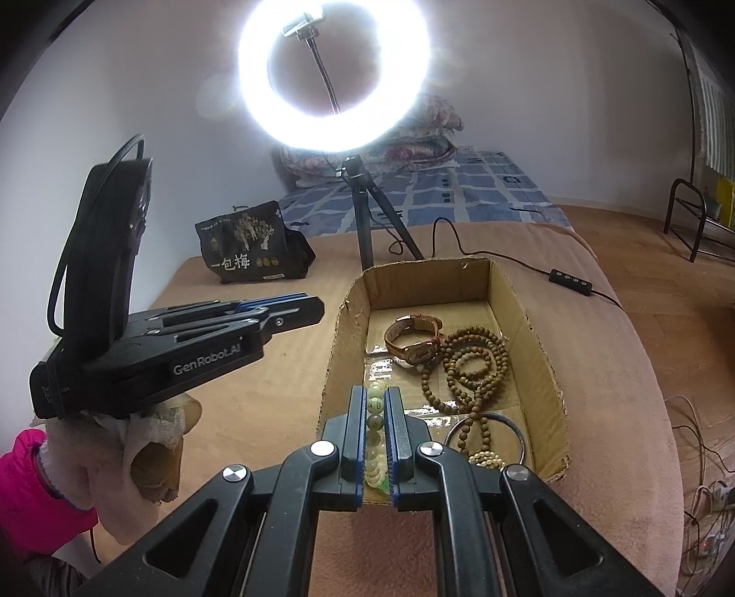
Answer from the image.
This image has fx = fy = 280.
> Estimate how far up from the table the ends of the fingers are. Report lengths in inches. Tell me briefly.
I'd estimate 5.0 in.
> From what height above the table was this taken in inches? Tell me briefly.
It's 9.3 in up.
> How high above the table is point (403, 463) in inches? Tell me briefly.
Its height is 6.3 in.
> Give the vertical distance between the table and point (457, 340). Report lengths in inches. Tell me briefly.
It's 0.7 in up.
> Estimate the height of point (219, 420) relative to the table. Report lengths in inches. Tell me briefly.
Its height is 0.0 in.
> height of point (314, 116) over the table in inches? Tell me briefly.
Its height is 10.3 in.
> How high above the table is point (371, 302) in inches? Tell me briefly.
It's 0.8 in up.
